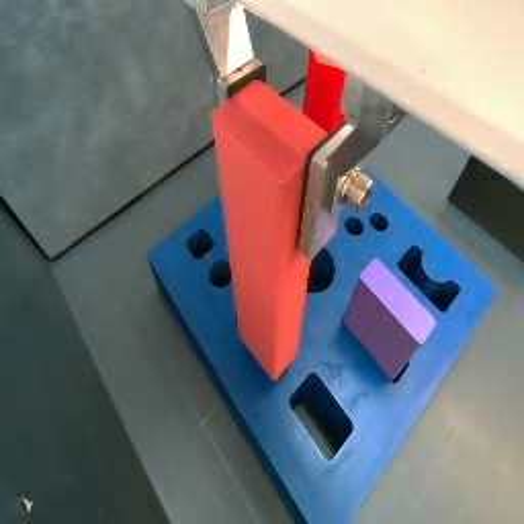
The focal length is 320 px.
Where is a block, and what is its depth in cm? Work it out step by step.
Pixel: (383, 314)
Opposite edges: (361, 343), (410, 293)
Apparent span = √((410 − 361)² + (343 − 293)²) = 70 px
Real span ≈ 5.1 cm
Distance = focal length × real span / apparent span = 320 × 5.1 / 70 = 23.3 cm
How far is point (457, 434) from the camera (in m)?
0.279
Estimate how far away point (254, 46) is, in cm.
45.2
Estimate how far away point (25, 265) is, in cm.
29.8
